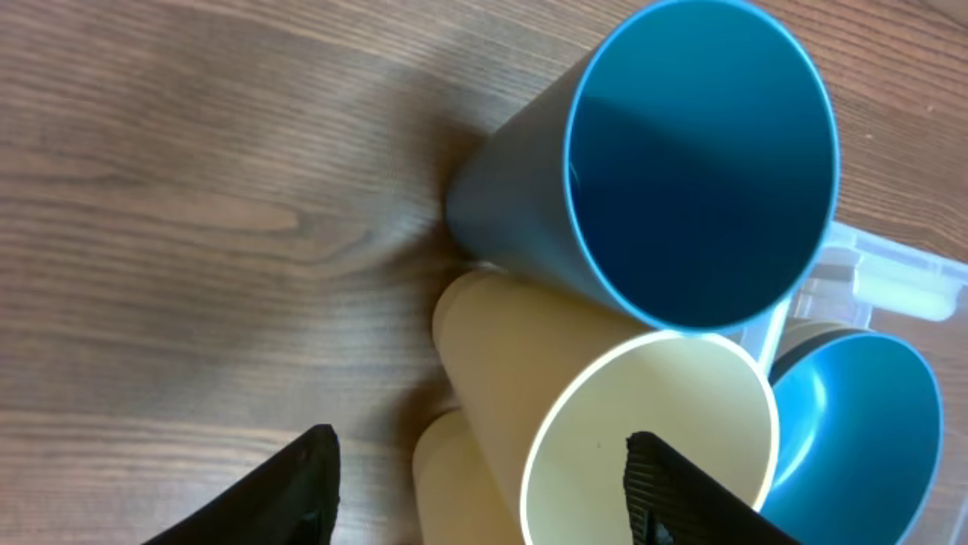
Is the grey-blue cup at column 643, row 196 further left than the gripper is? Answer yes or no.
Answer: No.
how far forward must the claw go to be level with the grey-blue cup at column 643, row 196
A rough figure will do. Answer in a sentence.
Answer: The fingertips would come level with the grey-blue cup at column 643, row 196 after a forward move of 15 cm.
